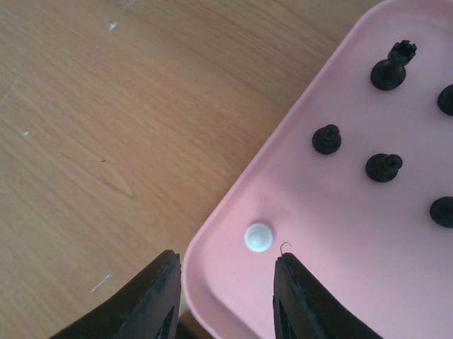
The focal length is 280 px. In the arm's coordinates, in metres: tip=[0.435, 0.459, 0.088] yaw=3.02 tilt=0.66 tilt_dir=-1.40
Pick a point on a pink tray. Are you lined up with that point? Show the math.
Pink tray: pixel (365, 234)
Going straight down, the gripper lands at: (254, 249)
Error right in the image: about 0.058 m
Error up in the image: about 0.008 m
Image right, in the arm's axes = (cos(yaw), sin(yaw)) = (cos(3.02), sin(3.02)) = (-0.993, 0.121)
Image up, in the arm's axes = (-sin(yaw), cos(yaw)) = (-0.121, -0.993)
Move = error right * image right + error up * image up = 0.058 * (-0.993, 0.121) + 0.008 * (-0.121, -0.993) = (-0.059, -0.001) m
New position = tip + move = (0.435, 0.459) + (-0.059, -0.001) = (0.376, 0.458) m
Length of the move = sqrt((-0.059)^2 + (-0.001)^2) = 0.059 m
Lined up (within 0.02 m)? 0.059 >= 0.02, so no
